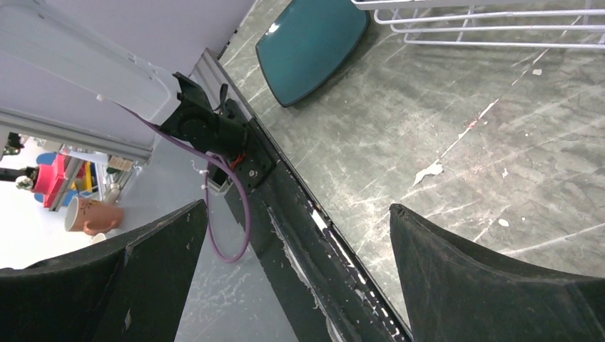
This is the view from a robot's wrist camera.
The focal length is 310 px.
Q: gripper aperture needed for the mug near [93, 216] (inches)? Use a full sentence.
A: For the mug near [93, 216], the width is 3.2in.
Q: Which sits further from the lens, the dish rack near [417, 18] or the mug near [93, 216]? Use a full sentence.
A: Comparing the dish rack near [417, 18] and the mug near [93, 216], the more distant object is the mug.
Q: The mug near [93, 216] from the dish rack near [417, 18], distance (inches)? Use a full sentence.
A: Measured point to point, the mug near [93, 216] and the dish rack near [417, 18] are 30.5in apart.
